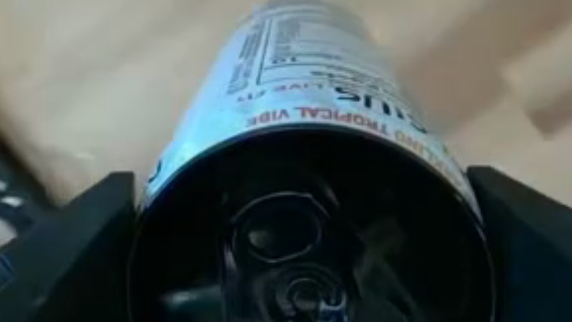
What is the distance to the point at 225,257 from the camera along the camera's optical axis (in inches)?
3.67

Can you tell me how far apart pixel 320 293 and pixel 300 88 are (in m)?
0.03

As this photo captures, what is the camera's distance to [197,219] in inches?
3.62

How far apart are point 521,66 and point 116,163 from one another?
0.666 ft

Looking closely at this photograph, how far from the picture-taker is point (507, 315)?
9.3 centimetres

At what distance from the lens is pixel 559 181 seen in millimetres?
335

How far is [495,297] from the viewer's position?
3.67 inches

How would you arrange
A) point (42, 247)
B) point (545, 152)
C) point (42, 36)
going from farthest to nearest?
point (545, 152) > point (42, 36) > point (42, 247)

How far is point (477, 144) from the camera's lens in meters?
0.33

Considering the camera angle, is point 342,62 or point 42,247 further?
point 342,62

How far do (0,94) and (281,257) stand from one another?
25.7 centimetres

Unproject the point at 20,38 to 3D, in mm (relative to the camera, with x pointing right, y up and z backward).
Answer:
(-127, 58, -295)

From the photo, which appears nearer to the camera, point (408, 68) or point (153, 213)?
point (153, 213)

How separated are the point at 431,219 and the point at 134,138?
0.799ft

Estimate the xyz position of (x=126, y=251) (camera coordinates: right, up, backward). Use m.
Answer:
(-0.023, -0.013, -0.094)

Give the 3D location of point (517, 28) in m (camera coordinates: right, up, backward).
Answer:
(0.108, 0.063, -0.305)

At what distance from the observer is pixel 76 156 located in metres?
0.32

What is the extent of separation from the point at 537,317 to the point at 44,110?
0.893 feet

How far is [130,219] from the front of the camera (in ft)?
0.31

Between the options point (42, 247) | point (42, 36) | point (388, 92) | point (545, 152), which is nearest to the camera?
point (42, 247)

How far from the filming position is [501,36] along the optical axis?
1.006ft

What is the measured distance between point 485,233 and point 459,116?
235 mm

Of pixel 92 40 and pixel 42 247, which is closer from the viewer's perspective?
pixel 42 247
